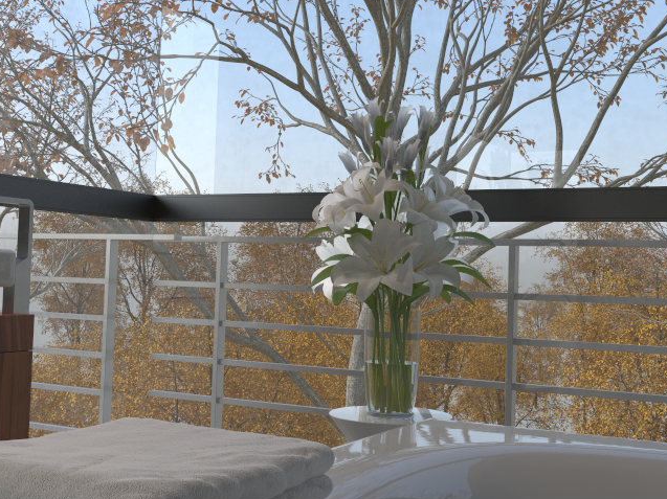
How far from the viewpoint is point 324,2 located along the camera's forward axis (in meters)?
13.9

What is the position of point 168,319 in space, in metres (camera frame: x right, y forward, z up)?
(-1.44, 8.15, -0.61)

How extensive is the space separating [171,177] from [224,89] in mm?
682

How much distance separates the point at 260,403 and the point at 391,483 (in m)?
6.00

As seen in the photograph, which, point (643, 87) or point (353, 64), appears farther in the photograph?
point (353, 64)

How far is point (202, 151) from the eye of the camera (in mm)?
5855

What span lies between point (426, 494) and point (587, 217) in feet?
3.93

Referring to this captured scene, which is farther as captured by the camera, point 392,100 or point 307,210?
point 392,100

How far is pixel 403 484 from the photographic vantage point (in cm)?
157

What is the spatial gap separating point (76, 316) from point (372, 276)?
242 inches

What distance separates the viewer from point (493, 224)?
15.4 feet

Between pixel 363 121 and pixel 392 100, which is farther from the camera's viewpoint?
pixel 392 100

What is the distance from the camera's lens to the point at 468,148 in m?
16.1

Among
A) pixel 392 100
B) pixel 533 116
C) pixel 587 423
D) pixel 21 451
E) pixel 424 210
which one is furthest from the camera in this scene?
pixel 587 423

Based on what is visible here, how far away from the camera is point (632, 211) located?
2.47m

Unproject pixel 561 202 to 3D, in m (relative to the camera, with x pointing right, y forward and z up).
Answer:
(0.64, 2.57, 0.13)

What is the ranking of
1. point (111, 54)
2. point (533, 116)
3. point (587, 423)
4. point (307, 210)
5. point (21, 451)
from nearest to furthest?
1. point (21, 451)
2. point (307, 210)
3. point (533, 116)
4. point (111, 54)
5. point (587, 423)

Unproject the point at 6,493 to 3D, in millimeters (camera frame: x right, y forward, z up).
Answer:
(-296, 855, -221)

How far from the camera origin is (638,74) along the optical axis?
4.38m

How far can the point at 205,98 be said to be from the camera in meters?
5.85

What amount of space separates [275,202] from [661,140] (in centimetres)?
211

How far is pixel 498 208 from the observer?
2.65 metres

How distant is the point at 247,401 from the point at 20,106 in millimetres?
3141
